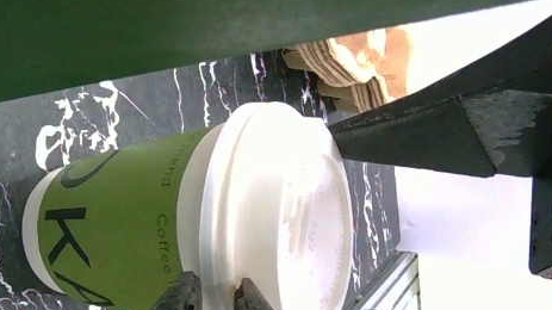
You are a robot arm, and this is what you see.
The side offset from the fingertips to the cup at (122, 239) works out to 0.031 meters to the left.
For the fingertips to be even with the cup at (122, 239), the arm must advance 0.023 meters.
